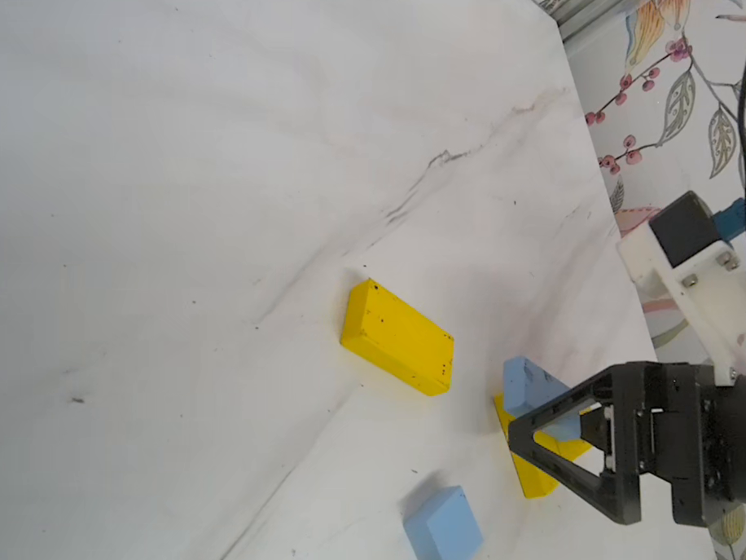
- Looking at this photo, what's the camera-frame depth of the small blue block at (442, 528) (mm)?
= 248
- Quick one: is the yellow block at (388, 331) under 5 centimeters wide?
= yep
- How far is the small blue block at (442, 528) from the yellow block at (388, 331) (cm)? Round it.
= 9
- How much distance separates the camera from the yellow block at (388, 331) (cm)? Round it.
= 25
